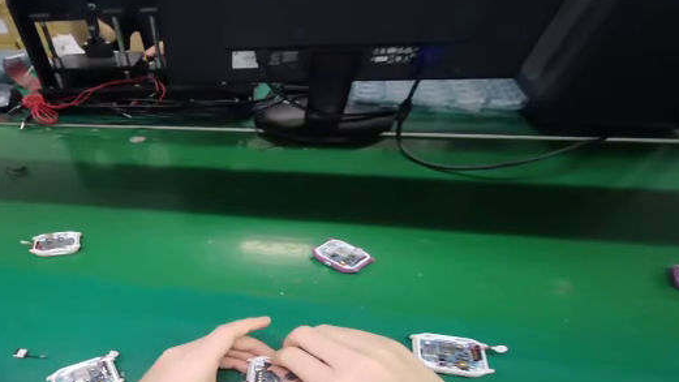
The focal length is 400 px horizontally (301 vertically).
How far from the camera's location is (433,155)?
67.3cm

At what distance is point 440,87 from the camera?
76.9cm

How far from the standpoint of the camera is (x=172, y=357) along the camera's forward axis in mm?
211

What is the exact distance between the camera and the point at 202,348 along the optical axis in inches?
8.56

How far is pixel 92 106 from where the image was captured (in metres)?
0.606

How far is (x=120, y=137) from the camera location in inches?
23.34

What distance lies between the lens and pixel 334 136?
681 mm

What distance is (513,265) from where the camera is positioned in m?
0.446
